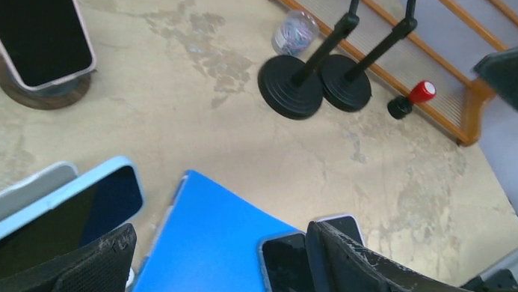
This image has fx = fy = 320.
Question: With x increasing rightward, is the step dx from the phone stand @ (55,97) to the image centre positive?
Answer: Yes

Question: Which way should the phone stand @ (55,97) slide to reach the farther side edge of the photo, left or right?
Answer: Right

